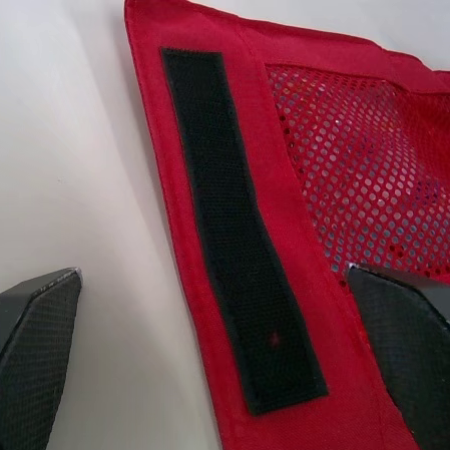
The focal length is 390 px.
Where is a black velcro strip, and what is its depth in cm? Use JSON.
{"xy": [239, 280], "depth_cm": 10.9}
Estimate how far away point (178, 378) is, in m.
0.098
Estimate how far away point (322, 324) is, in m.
0.111
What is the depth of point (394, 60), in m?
0.198
